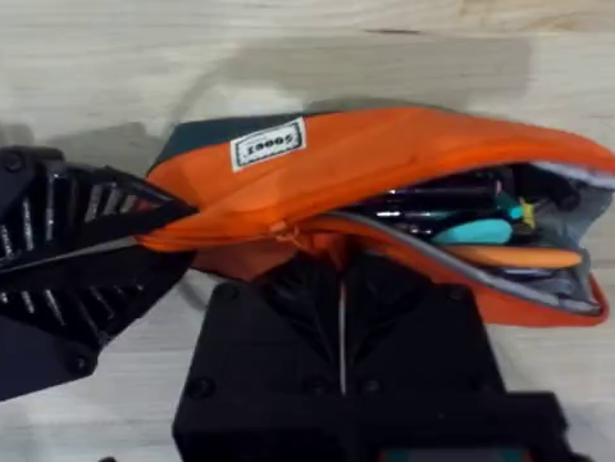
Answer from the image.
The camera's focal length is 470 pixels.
(1) What is the true 3D distance from the small white sewn label at pixel x=269, y=145 to the spot at x=386, y=39?
Solution: The distance is about 91 mm.
(2) What is the true 3D distance from the spot at x=146, y=226 to the spot at x=467, y=220?
Solution: The distance is about 148 mm.
(3) What is the true 3D distance from the spot at x=98, y=195 to the spot at x=518, y=298?
Solution: The distance is about 188 mm.
(4) What is the true 3D distance from the spot at x=81, y=366 to the spot at x=434, y=69?
Solution: The distance is about 218 mm.
